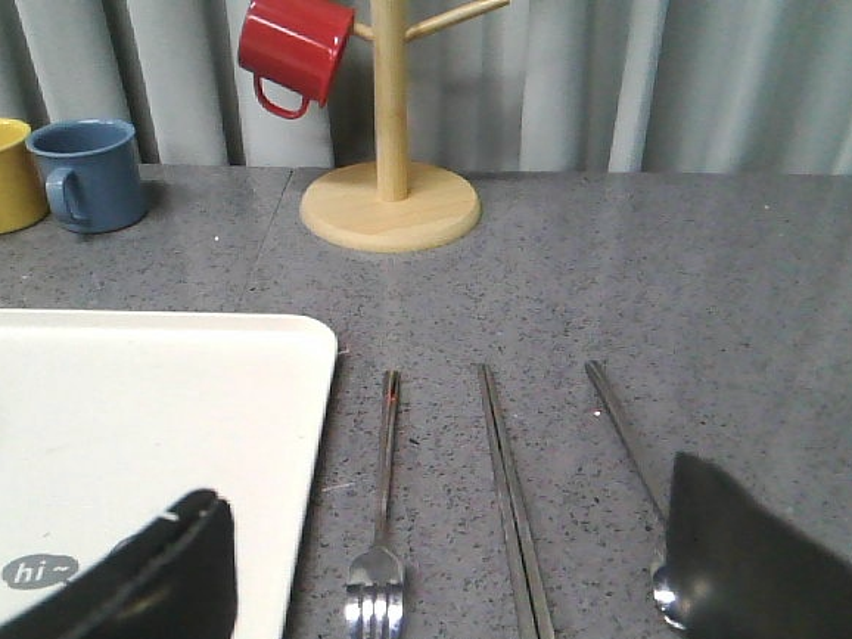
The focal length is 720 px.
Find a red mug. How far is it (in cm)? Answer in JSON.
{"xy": [294, 40], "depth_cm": 51.3}
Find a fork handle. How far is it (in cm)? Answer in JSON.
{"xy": [392, 377], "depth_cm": 43.1}
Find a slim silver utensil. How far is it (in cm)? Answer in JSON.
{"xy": [376, 574], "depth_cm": 31.1}
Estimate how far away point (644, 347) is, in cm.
46.2
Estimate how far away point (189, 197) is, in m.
0.619
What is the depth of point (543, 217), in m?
0.605
